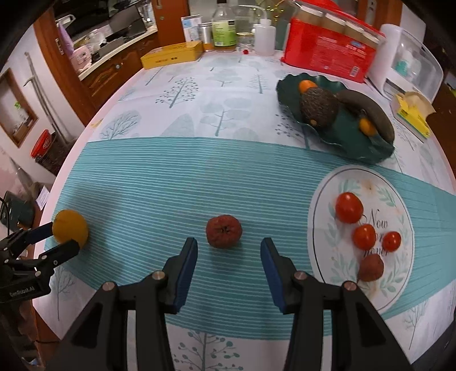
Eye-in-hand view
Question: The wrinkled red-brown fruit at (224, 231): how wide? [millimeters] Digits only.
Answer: 32

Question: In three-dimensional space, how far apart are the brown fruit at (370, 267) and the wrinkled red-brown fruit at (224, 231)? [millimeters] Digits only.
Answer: 154

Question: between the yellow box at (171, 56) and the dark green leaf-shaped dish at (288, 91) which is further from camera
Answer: yellow box

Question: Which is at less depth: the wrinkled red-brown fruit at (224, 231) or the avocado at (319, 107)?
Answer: wrinkled red-brown fruit

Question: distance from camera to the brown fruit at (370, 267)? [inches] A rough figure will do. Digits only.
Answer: 5

